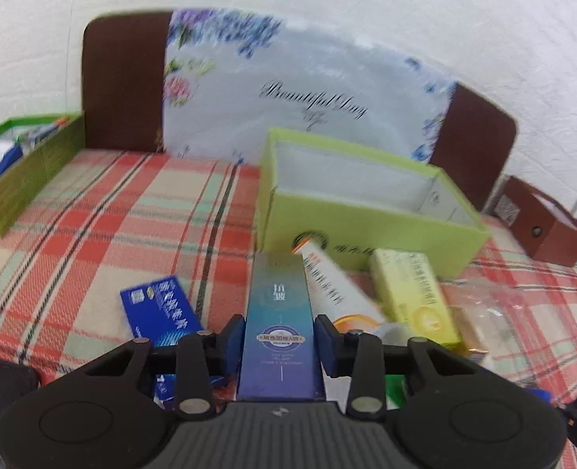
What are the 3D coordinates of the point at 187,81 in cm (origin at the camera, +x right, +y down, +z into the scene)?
(-16.0, -24.7, 40.2)

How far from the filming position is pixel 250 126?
463mm

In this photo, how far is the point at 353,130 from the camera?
47.5 cm

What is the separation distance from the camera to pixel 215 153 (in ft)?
1.602

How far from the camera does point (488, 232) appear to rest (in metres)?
0.309

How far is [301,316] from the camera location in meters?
0.135

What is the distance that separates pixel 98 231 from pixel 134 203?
68mm

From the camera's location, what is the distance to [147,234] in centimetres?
30.7

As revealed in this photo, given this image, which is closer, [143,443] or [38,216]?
[143,443]

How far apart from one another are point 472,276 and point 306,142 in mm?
322

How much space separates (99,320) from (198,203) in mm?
206

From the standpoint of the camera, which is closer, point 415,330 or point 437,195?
point 415,330

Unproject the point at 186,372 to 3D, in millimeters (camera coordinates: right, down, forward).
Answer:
(-28, 38, 70)

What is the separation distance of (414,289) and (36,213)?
477 mm

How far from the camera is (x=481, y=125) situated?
0.467m

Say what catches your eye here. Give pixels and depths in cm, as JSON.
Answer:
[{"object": "pale yellow flat medicine box", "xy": [409, 293], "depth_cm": 26.6}, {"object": "green box", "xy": [363, 223], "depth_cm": 28.6}, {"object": "dark blue flat packet", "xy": [158, 313], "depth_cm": 21.7}, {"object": "tall blue-to-purple gradient carton", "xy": [279, 330], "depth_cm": 12.6}]

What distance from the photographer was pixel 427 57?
1.349 ft

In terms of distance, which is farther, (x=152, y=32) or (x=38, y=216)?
(x=152, y=32)
